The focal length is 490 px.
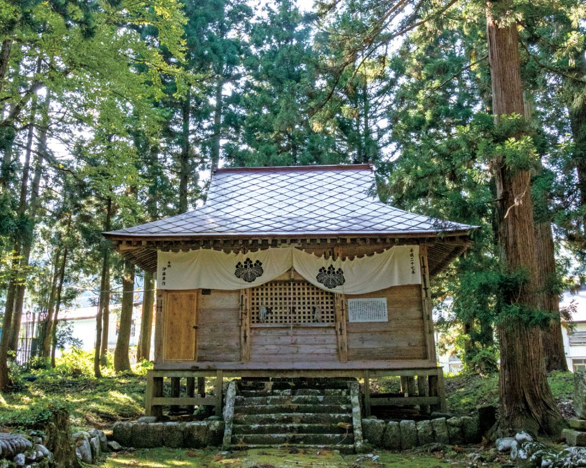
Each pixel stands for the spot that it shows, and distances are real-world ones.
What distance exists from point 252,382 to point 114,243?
169 inches

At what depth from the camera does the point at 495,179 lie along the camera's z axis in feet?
28.1

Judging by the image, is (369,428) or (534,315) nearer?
(534,315)

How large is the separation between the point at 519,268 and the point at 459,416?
285 centimetres

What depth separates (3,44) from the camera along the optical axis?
10102mm

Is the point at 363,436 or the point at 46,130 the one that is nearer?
the point at 363,436

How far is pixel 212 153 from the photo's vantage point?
2256 centimetres

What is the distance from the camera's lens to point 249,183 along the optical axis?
46.7 feet

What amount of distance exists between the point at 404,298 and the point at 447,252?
1.81 m

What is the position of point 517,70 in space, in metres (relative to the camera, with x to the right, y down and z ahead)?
(4.01, -2.93, 8.85)

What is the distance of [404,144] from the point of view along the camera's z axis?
20.6 m

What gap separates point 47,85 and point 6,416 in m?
7.81

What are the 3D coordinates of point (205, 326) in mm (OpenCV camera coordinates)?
(-1939, 2046, 10906)

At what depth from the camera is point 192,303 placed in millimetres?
11008

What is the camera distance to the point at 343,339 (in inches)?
420

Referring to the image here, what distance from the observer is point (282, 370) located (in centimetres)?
1044

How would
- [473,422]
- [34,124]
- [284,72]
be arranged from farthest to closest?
[284,72]
[34,124]
[473,422]

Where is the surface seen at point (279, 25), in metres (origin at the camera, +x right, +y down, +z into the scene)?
(-0.72, -11.14, 26.34)

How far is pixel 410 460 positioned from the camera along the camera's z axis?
7.47 m

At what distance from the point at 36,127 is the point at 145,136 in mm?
7580

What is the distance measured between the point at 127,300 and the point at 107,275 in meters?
1.74

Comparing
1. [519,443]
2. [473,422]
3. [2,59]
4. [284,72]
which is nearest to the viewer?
[519,443]

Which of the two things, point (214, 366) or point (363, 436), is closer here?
point (363, 436)
